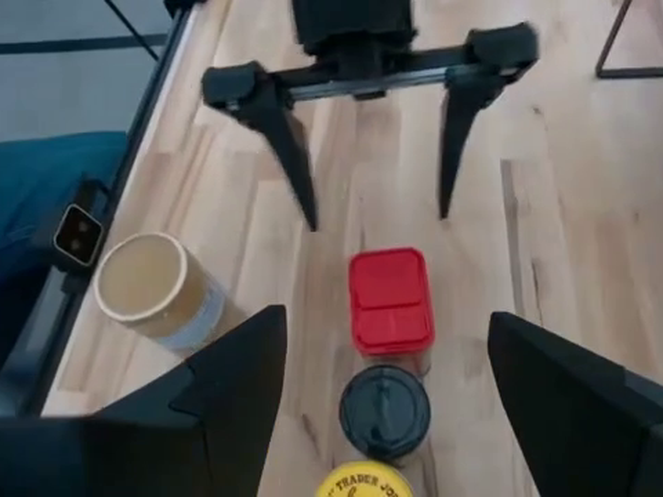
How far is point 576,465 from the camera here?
7.1 centimetres

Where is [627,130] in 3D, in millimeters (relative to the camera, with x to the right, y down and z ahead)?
(267, -106, 390)

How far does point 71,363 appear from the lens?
0.372 meters

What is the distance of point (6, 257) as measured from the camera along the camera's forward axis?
554 mm

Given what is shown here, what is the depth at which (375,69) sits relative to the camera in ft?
0.796

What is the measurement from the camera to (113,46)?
180.8cm

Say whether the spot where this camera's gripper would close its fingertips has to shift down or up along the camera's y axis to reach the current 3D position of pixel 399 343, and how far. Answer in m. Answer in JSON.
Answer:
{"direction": "down", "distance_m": 0.035}

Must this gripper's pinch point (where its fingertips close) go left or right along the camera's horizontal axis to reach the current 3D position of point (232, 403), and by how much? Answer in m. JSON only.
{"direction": "left", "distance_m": 0.030}

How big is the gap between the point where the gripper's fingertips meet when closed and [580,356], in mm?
43

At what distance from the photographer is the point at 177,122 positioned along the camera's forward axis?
0.490m

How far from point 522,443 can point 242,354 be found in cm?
5.9

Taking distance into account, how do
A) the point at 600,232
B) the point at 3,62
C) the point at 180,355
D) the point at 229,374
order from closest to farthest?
the point at 229,374 < the point at 180,355 < the point at 600,232 < the point at 3,62

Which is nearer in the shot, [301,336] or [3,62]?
[301,336]

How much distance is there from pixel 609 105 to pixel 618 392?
43.3 centimetres

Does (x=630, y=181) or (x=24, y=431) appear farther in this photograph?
(x=630, y=181)

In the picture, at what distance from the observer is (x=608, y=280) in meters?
0.330

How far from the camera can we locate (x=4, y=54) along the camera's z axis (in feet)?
6.260

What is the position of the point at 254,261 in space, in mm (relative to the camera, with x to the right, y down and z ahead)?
(-66, 11, 390)

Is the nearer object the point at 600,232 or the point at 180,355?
the point at 180,355

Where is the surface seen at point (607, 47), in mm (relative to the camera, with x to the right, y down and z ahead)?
(252, -184, 397)

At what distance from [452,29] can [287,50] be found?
0.186 metres

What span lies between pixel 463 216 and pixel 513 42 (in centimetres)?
17.6

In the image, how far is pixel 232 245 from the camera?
0.402m

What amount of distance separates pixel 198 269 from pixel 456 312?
0.625ft

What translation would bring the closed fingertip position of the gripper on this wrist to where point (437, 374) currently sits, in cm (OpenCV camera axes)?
(6.1, 7.2, 21.1)

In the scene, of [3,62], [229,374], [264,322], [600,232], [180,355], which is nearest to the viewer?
[229,374]

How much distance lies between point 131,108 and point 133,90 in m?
0.094
